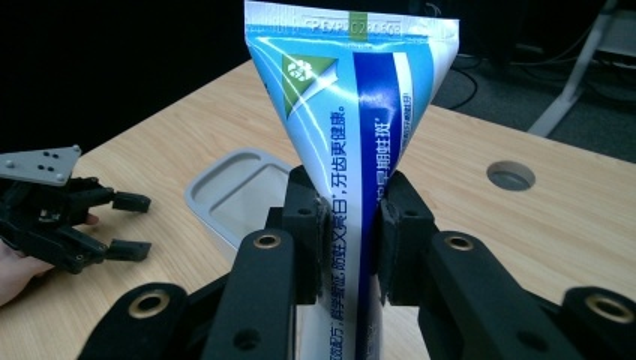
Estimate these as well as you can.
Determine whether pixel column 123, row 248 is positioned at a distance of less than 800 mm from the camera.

yep

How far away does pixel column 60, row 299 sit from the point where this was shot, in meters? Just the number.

0.340

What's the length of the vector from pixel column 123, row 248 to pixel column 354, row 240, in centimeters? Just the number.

32.9

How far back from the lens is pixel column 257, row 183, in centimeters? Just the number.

27.3

